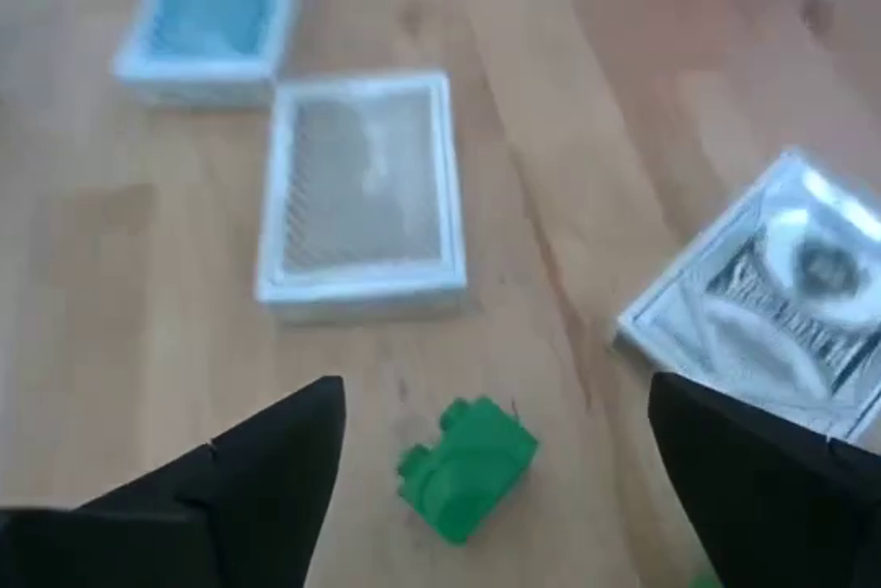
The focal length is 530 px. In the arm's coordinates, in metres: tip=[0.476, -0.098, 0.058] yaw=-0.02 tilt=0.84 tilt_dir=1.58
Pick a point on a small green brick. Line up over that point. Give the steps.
Small green brick: at (460, 474)
Going straight down, the gripper lands at: (489, 425)
Gap right in the picture ≈ -0.008 m
Gap up in the picture ≈ -0.012 m
Picture right, in the arm's axes = (cos(yaw), sin(yaw)) = (cos(-0.02), sin(-0.02)) = (1.000, -0.020)
Picture up, in the arm's axes = (-sin(yaw), cos(yaw)) = (0.020, 1.000)
Move = gap right × picture right + gap up × picture up = -0.008 × (1.000, -0.020) + (-0.012) × (0.020, 1.000) = (-0.008, -0.012) m
Target = tip + move = (0.476, -0.098) + (-0.008, -0.012) = (0.468, -0.110) m
Distance to move = √((-0.008)² + (-0.012)²) = 0.014 m
Lined up before the move (within 0.02 m)? 0.014 < 0.02, so yes
